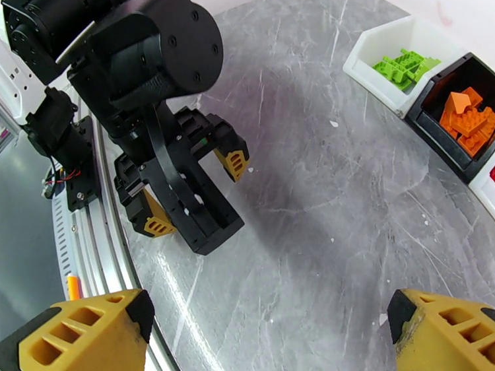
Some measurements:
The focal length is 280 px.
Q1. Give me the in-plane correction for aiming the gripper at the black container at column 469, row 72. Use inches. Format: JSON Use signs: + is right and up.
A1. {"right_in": 12.5, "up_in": 3.1}

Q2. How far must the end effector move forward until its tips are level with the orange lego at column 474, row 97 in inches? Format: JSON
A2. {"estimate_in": 11.4}

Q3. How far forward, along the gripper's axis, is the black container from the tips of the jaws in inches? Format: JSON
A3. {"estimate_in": 11.9}

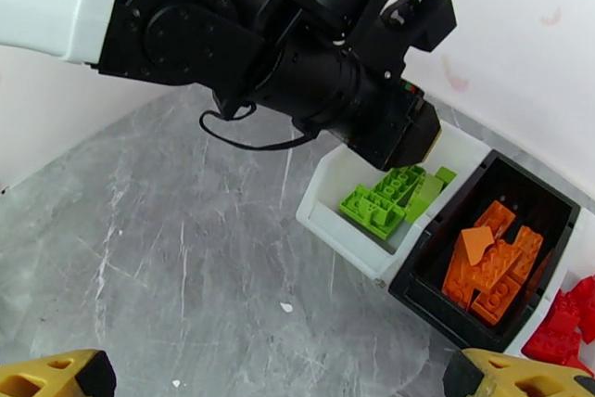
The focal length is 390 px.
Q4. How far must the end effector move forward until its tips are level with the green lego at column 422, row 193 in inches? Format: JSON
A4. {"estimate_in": 10.3}

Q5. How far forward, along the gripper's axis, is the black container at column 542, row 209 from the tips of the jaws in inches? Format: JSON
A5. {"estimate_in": 8.8}

